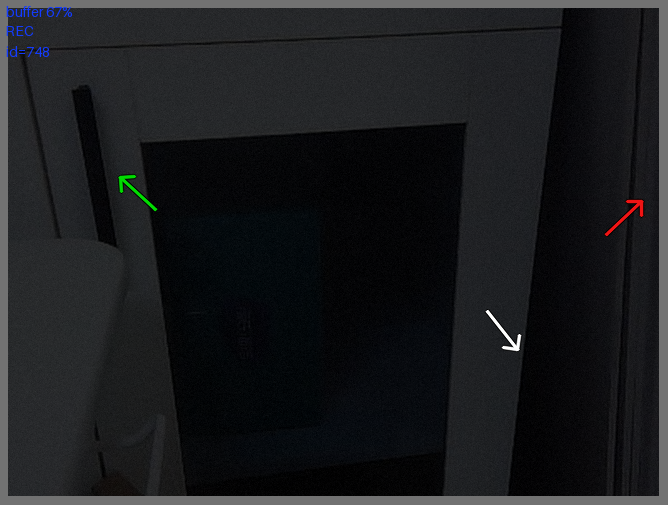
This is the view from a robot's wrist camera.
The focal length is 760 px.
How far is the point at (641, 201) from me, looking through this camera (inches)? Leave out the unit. 22.1
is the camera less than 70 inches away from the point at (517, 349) yes
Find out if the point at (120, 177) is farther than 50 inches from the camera no
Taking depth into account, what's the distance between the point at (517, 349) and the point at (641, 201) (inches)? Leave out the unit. 8.2
